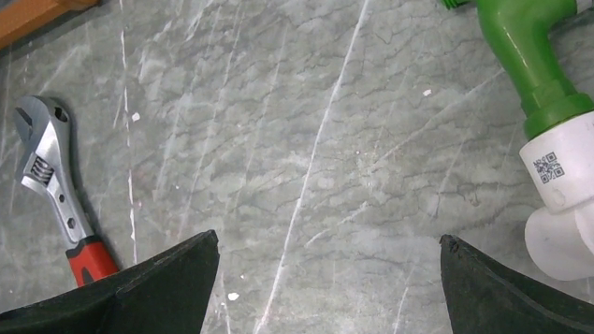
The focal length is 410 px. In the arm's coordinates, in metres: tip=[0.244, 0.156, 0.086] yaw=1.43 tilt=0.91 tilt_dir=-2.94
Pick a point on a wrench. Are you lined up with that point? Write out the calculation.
Wrench: pixel (43, 123)
Going straight down, the gripper lands at: (388, 220)
Error right in the image ≈ -0.257 m
Error up in the image ≈ 0.063 m
Image right, in the arm's axes = (cos(yaw), sin(yaw)) = (cos(1.43), sin(1.43)) = (0.140, 0.990)
Image up, in the arm's axes = (-sin(yaw), cos(yaw)) = (-0.990, 0.140)
Move = error right × image right + error up × image up = -0.257 × (0.140, 0.990) + 0.063 × (-0.990, 0.140) = (-0.098, -0.246) m
Goal = tip + move = (0.244, 0.156) + (-0.098, -0.246) = (0.146, -0.090) m
Length of the move = √((-0.098)² + (-0.246)²) = 0.265 m
Lined up (within 0.02 m)? 0.265 ≥ 0.02, so no
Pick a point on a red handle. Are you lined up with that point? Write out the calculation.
Red handle: pixel (93, 265)
Going straight down, the gripper lands at: (388, 220)
Error right in the image ≈ -0.211 m
Error up in the image ≈ -0.039 m
Image right, in the arm's axes = (cos(yaw), sin(yaw)) = (cos(1.43), sin(1.43)) = (0.140, 0.990)
Image up, in the arm's axes = (-sin(yaw), cos(yaw)) = (-0.990, 0.140)
Move = error right × image right + error up × image up = -0.211 × (0.140, 0.990) + (-0.039) × (-0.990, 0.140) = (0.009, -0.214) m
Goal = tip + move = (0.244, 0.156) + (0.009, -0.214) = (0.253, -0.058) m
Length of the move = √(0.009² + (-0.214)²) = 0.214 m
Lined up (within 0.02 m)? 0.214 ≥ 0.02, so no
